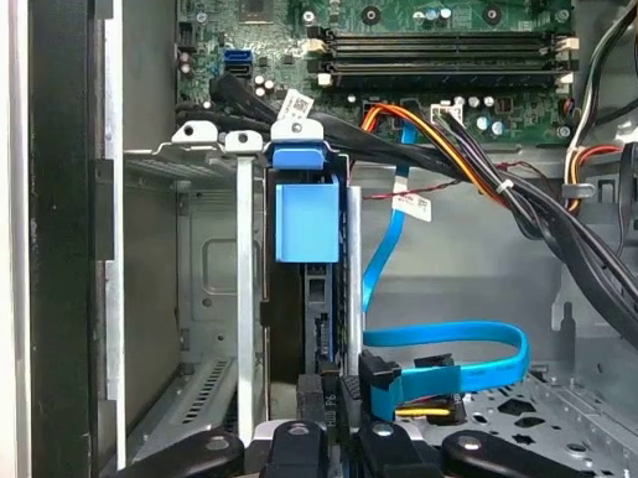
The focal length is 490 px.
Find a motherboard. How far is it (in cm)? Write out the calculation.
Pixel: (348, 5)
Edges: (180, 19), (572, 27)
Span in pixels = sqrt((572 - 180)**2 + (27 - 19)**2) = 392 px
Physical span ~ 24.2 cm
Distance = focal length * physical span / span in pixels = 490 * 24.2 / 392 = 30.2 cm
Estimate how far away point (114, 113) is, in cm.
15.5
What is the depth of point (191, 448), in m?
0.101
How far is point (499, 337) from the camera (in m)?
0.182
